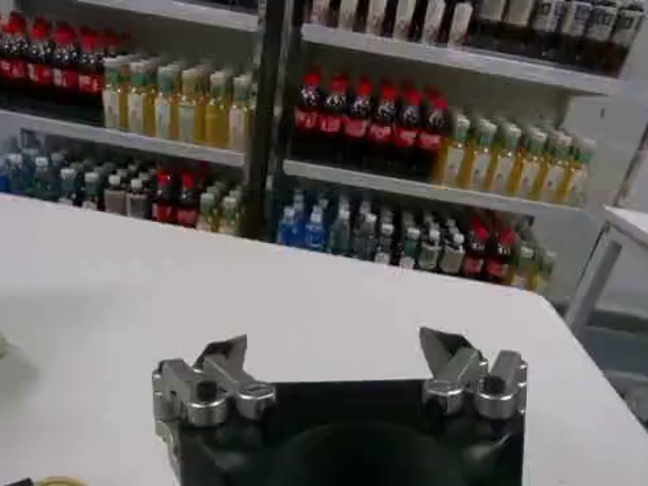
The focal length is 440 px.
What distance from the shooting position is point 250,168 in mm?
1178

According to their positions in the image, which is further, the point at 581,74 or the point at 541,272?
the point at 541,272

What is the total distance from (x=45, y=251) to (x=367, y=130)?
3.060 ft

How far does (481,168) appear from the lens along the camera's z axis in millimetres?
1238

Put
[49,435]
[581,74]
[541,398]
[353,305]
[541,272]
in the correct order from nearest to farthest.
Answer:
[49,435] → [541,398] → [353,305] → [581,74] → [541,272]

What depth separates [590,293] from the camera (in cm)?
114.3

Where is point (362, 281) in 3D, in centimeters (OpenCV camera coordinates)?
(4.6, 4.7, 53.1)

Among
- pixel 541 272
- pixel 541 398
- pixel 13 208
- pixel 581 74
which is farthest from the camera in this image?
pixel 541 272

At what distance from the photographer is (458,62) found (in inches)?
44.94

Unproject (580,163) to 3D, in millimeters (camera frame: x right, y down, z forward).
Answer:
(721, -224, 1224)

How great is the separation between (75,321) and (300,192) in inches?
44.97

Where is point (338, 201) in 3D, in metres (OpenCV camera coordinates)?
(0.047, -0.133, 1.414)

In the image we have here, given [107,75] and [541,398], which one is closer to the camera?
[541,398]

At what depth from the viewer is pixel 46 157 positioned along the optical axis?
4.387 feet

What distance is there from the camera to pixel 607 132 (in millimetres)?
1232

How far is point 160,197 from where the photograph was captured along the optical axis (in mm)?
1320

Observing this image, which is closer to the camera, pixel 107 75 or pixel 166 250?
pixel 166 250

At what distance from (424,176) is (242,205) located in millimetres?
533

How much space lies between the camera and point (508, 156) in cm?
122.1

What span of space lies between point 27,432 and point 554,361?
46.0 cm

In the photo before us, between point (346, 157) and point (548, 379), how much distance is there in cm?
95.2

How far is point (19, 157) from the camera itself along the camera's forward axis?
131.6 centimetres

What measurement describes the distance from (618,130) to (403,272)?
3.280 feet
